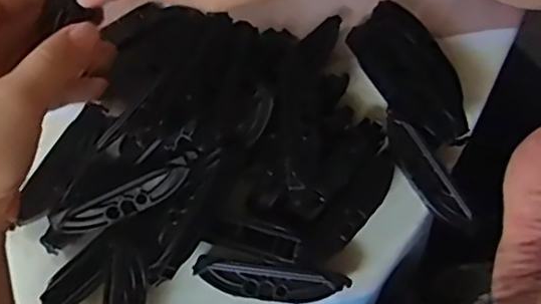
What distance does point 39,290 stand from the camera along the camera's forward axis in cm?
34.1

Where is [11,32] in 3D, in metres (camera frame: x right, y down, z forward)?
(-0.115, -0.053, 0.286)

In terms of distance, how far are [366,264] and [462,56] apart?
133mm

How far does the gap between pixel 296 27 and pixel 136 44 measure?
9.4cm

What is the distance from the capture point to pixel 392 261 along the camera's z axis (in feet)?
1.147

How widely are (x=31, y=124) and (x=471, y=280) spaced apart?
424mm

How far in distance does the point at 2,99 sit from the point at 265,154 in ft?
0.464

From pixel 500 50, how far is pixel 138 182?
221 mm

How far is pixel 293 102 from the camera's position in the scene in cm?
33.6

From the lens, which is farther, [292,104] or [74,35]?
[292,104]

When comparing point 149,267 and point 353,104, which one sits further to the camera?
point 353,104

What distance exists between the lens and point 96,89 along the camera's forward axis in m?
0.312

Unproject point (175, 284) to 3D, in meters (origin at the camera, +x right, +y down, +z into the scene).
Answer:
(-0.052, 0.072, 0.345)

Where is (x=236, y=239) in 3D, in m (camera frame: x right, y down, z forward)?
(-0.018, 0.045, 0.330)

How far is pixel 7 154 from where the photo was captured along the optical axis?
25.0 cm

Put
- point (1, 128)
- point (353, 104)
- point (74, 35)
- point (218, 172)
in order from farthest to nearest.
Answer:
point (353, 104) → point (218, 172) → point (74, 35) → point (1, 128)

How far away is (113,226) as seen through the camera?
0.329 meters

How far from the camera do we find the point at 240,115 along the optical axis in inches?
12.89

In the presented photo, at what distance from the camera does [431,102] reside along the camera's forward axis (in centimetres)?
33.3

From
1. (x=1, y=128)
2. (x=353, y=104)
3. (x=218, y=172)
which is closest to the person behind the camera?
(x=1, y=128)

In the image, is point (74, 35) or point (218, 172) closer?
point (74, 35)

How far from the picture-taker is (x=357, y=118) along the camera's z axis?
358mm

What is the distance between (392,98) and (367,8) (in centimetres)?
5.9
